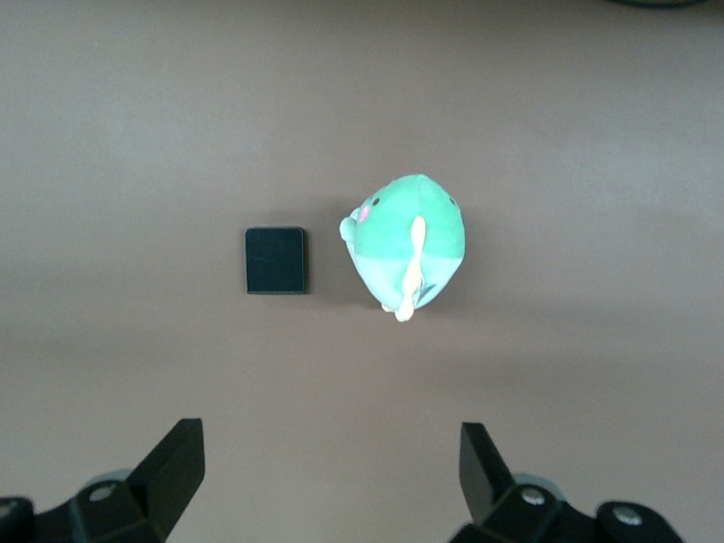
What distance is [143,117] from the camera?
0.529 metres

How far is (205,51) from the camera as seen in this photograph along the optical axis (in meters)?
0.518

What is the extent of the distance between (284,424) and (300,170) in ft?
1.103

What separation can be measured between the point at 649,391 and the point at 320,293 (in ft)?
1.515

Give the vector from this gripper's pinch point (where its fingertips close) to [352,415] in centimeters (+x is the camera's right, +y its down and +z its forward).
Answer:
(-0.6, 13.2, 42.3)

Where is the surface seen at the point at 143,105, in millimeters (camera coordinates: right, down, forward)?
(-269, -203, 527)

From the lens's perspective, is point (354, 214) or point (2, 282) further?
point (2, 282)

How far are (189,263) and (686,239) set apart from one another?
0.636 m

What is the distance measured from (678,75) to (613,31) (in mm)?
97

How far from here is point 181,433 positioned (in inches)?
5.41

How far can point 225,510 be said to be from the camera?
0.607 meters

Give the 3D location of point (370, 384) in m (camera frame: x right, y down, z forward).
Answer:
(0.007, 0.147, 0.581)

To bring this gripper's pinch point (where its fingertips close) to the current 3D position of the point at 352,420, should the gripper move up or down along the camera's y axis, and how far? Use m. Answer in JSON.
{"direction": "down", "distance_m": 0.138}

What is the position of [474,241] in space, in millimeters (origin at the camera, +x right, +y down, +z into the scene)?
(139, -40, 554)

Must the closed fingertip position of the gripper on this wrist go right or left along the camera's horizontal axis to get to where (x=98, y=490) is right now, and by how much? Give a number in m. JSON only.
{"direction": "left", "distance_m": 0.057}

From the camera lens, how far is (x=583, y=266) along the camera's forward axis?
56.0cm

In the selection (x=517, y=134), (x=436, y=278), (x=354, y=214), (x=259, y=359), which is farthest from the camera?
(x=259, y=359)

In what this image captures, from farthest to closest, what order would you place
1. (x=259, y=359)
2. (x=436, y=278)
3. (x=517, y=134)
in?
(x=259, y=359)
(x=517, y=134)
(x=436, y=278)

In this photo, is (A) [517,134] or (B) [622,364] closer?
(A) [517,134]

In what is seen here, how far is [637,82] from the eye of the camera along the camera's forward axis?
1.732 feet

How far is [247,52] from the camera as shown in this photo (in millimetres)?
519

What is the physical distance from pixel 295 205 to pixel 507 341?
0.325 meters

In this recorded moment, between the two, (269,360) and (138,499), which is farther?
(269,360)

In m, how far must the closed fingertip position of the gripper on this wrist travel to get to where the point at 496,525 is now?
0.079

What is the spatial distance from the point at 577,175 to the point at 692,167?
0.479 feet

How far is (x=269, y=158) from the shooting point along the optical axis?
0.538 metres

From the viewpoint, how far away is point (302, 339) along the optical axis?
57.2cm
